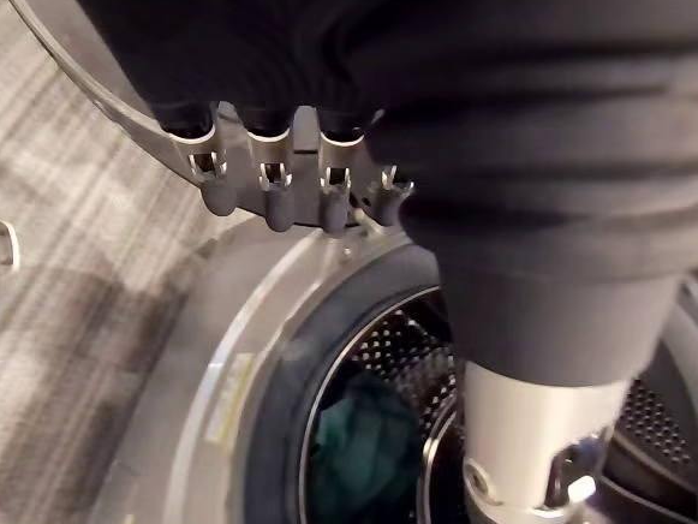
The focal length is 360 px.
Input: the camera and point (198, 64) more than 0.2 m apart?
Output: No.
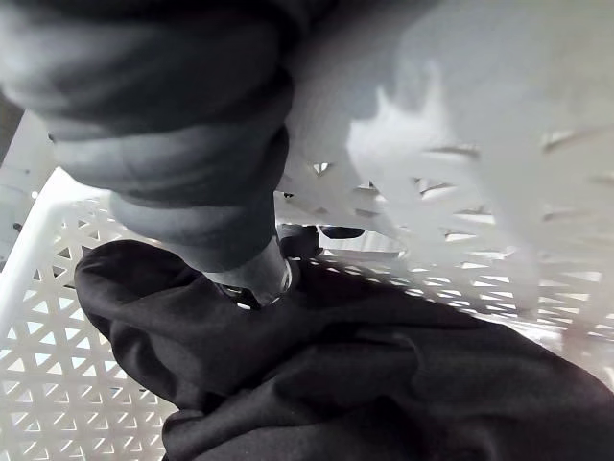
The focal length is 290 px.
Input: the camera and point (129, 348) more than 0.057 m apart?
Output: Yes.
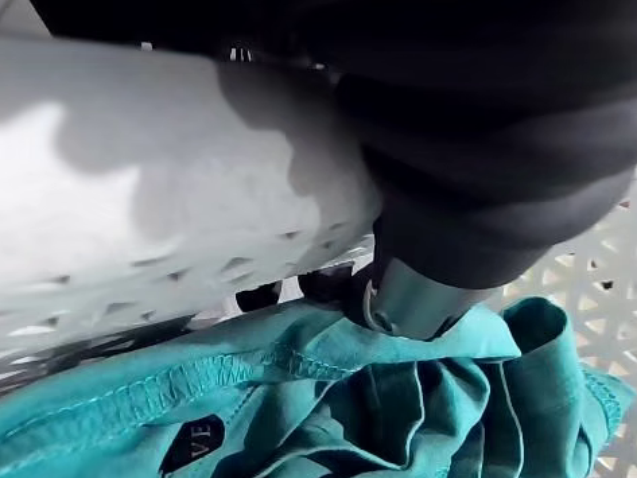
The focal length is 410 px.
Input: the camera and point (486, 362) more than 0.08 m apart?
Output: Yes.
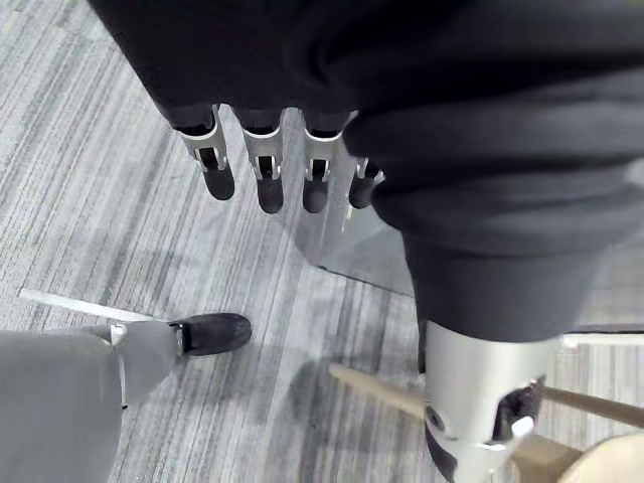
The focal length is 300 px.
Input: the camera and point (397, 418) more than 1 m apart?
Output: No.
